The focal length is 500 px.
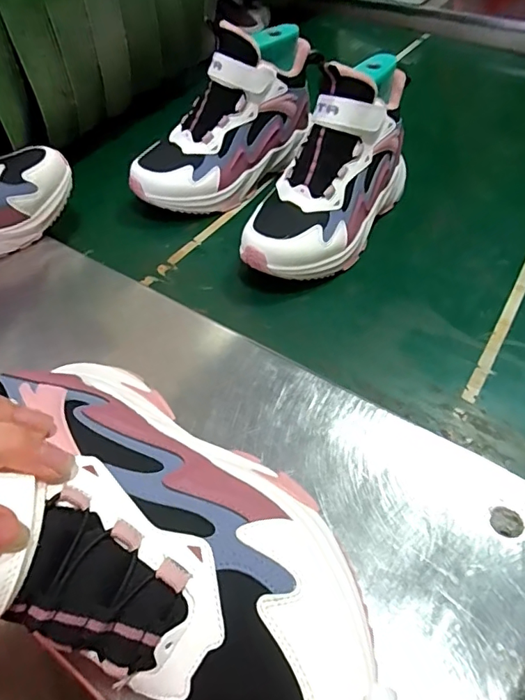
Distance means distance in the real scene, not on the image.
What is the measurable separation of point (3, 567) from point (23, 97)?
0.527m

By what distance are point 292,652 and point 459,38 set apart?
1.010 m

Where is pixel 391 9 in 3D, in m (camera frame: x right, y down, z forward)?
(0.233, -0.614, 0.895)

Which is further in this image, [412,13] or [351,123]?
[412,13]

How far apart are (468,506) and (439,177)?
0.914 metres

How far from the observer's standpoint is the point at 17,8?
0.486 m

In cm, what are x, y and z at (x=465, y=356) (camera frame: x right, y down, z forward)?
(17.2, 0.6, 42.0)

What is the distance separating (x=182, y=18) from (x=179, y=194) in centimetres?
29.2

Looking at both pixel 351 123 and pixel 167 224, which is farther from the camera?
pixel 167 224

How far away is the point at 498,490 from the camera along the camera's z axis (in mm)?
310

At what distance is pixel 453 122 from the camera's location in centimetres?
97.6

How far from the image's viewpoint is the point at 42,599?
0.182m

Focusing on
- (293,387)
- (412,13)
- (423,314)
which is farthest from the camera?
(412,13)

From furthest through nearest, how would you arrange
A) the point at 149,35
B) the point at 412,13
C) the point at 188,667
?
the point at 412,13 > the point at 149,35 > the point at 188,667

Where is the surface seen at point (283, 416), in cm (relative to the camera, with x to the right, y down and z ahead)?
(1.5, 4.7, 35.1)

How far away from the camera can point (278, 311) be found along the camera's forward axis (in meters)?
0.469

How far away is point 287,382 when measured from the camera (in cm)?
36.7

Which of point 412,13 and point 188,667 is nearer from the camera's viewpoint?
point 188,667

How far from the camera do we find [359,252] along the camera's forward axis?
1.646 feet

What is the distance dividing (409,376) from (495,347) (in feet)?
0.272

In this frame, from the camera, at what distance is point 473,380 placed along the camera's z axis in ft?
1.324

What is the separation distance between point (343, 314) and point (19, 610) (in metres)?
0.343

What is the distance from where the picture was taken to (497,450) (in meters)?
0.362
